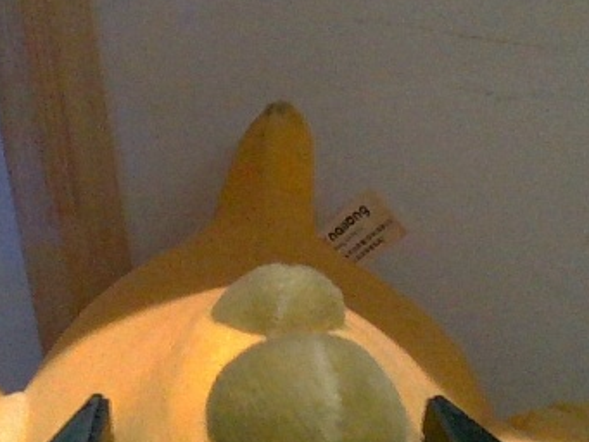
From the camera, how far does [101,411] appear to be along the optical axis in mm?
86

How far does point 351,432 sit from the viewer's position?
0.077 meters

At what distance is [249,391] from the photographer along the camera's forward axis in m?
0.080

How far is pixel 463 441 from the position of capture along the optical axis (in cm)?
8.5

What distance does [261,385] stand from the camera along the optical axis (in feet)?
0.262

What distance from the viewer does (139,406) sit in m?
0.093

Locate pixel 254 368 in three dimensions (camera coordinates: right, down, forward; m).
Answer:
(-0.005, 0.018, 0.082)

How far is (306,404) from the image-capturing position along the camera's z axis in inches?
3.03

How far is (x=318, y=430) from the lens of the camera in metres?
0.076

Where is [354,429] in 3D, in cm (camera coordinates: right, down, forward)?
(0.7, 2.3, 7.7)

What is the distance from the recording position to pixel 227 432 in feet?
0.260
